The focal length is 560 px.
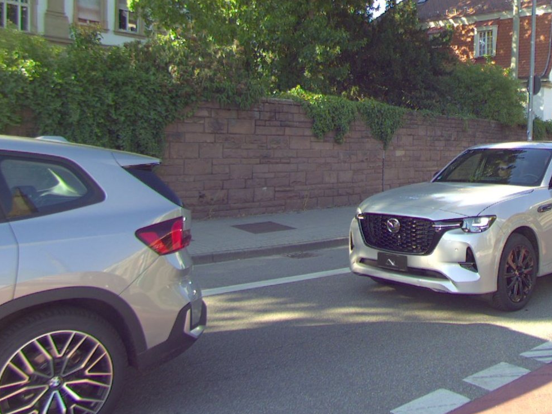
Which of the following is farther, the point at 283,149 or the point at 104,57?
the point at 283,149

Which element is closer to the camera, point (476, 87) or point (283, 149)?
point (283, 149)

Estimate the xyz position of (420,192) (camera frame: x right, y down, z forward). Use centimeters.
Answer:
(149, -13, 563)

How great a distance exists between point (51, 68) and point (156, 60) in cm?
188

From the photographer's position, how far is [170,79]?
10.7m

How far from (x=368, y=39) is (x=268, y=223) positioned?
8.59m

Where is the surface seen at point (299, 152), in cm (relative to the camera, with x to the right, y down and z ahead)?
(54, -117, 1248)

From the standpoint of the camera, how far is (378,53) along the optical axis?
1912 centimetres

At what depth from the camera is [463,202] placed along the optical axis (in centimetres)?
514

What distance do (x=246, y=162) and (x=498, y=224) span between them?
7.33m

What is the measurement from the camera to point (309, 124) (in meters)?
12.6

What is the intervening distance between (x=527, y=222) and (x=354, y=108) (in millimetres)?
8360

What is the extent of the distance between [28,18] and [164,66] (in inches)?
872

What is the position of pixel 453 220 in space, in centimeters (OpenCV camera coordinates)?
(164, 13, 501)

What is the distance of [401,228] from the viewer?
5.41 m

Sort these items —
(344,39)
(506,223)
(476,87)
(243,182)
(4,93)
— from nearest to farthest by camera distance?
(506,223), (4,93), (243,182), (344,39), (476,87)

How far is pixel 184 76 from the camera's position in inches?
422

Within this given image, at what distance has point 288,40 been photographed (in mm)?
14558

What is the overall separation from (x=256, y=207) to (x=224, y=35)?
21.1ft

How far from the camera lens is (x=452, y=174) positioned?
675cm

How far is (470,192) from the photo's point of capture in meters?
5.37

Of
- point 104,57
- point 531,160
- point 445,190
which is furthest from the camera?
point 104,57

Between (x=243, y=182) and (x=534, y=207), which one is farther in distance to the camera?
(x=243, y=182)
